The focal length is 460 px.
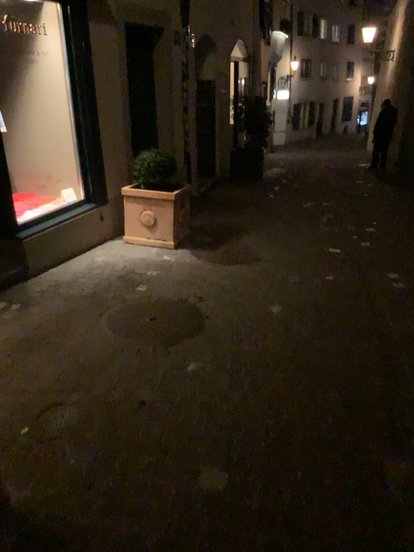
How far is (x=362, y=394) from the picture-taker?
232 cm

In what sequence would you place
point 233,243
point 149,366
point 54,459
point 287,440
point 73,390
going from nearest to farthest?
point 54,459 → point 287,440 → point 73,390 → point 149,366 → point 233,243

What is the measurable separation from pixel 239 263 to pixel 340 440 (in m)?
2.30

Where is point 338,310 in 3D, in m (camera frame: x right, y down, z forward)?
(0.93, 0.29, 3.25)

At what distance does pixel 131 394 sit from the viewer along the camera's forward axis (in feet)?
7.52

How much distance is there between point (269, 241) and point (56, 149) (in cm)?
236

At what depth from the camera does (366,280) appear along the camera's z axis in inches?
151

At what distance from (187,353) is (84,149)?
8.48 ft

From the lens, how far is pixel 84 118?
14.1 feet

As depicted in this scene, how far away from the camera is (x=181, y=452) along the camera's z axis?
75.4 inches

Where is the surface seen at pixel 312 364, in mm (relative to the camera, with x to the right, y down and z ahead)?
(597, 530, 2582)

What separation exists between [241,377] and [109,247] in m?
2.44

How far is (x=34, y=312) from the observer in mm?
3131

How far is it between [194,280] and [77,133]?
6.08 ft

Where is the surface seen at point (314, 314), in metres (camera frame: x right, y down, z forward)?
(0.75, 0.31, 3.17)

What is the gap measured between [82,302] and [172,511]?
193 centimetres

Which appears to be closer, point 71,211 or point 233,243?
point 71,211

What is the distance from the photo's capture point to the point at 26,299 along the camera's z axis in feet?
10.9

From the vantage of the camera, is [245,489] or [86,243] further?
[86,243]

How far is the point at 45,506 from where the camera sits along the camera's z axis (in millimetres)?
1652

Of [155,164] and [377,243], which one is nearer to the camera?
[155,164]

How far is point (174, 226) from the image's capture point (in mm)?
4656

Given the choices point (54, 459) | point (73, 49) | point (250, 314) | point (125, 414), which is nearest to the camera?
point (54, 459)
